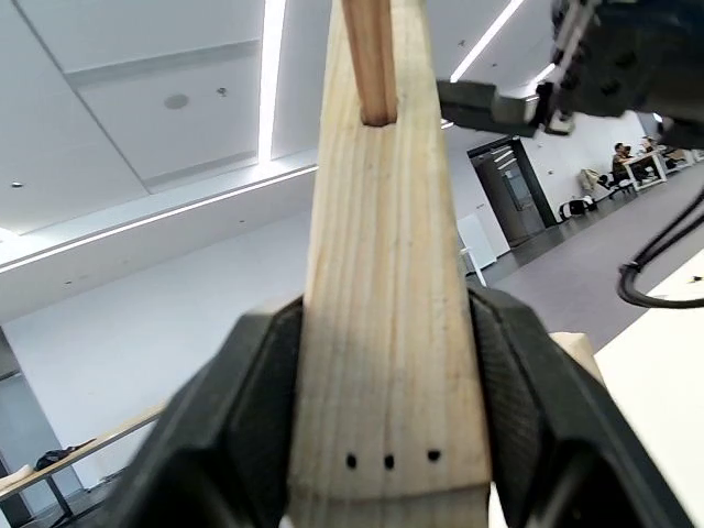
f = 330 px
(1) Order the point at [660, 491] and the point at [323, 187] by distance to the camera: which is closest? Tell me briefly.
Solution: The nearer one is the point at [660, 491].
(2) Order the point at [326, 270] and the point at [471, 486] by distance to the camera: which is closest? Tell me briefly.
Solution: The nearer one is the point at [471, 486].
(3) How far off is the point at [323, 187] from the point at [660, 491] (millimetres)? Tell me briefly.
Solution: I get 94 millimeters.
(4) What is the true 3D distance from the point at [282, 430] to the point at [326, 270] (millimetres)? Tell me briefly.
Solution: Somewhere around 38 millimeters.
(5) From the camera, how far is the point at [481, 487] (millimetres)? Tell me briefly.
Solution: Roughly 62 millimeters from the viewpoint.
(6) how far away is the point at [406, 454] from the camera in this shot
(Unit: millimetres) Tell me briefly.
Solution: It's roughly 65 millimeters from the lens.
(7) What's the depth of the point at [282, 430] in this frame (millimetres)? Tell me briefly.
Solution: Somewhere near 66 millimeters.
